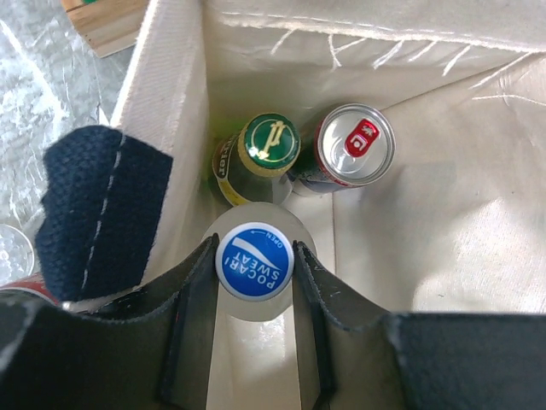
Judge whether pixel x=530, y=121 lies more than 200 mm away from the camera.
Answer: no
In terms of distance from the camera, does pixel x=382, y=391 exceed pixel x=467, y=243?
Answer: no
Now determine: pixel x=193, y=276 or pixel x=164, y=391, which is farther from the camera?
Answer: pixel x=193, y=276
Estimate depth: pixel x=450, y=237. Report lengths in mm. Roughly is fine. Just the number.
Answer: 187
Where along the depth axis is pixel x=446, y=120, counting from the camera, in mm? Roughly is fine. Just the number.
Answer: 186
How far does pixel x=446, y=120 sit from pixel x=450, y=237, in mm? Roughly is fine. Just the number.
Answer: 65
